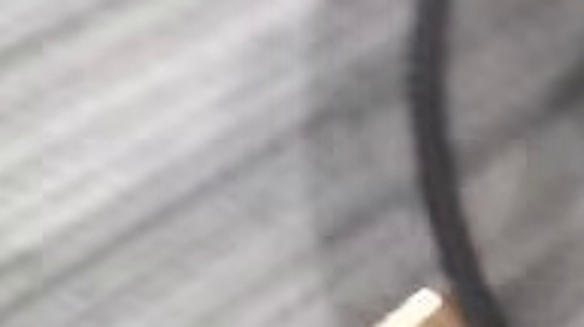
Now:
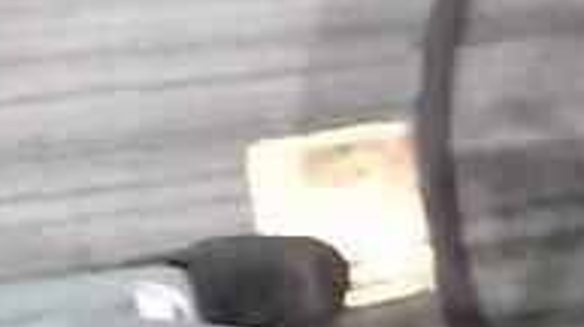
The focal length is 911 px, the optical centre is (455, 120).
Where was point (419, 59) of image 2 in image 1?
[416, 230]
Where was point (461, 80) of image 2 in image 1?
[462, 233]
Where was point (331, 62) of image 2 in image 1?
[337, 270]
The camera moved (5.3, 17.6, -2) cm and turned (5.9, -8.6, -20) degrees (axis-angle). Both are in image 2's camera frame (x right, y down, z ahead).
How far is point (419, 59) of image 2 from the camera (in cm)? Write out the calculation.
Same point in image 1: (416, 230)
Lens distortion: small
With the camera's turn undone = (416, 230) rotated by (-5.9, 8.6, 20) degrees = (498, 329)
Parallax in y = 329 − 59 = 270 px
Pixels from centre = 329 − 120 = 209 px
Depth = (focal length × move down − pixels from centre × move ahead) ÷ parallax = (911 × 17.6 − 209 × (-2)) ÷ 270 = (16033.6 − (-418)) ÷ 270 = 16451.6 ÷ 270 = 60.9 cm
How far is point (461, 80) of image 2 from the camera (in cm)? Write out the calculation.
Same point in image 1: (462, 233)
Lens distortion: small
With the camera's turn undone = (462, 233) rotated by (-5.9, 8.6, 20) degrees = (542, 349)
Parallax in y = 349 − 80 = 269 px
Pixels from centre = 349 − 120 = 229 px
Depth = (focal length × move down − pixels from centre × move ahead) ÷ parallax = (911 × 17.6 − 229 × (-2)) ÷ 269 = (16033.6 − (-458)) ÷ 269 = 16491.6 ÷ 269 = 61.3 cm
